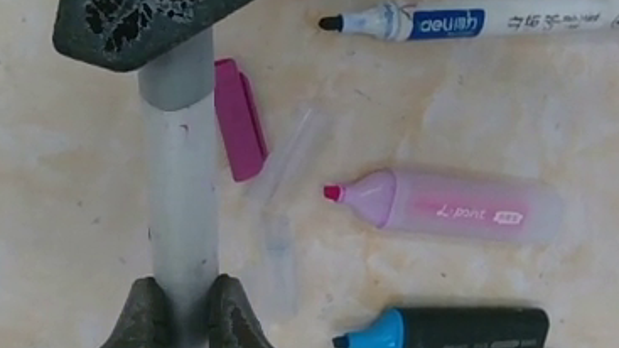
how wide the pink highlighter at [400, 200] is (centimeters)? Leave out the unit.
2.3
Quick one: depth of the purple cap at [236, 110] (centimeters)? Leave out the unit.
25.1
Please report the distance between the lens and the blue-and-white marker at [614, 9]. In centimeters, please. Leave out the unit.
26.7
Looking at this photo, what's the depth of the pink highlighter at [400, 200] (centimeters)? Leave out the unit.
27.2
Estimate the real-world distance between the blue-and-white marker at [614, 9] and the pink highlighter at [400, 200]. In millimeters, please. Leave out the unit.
106
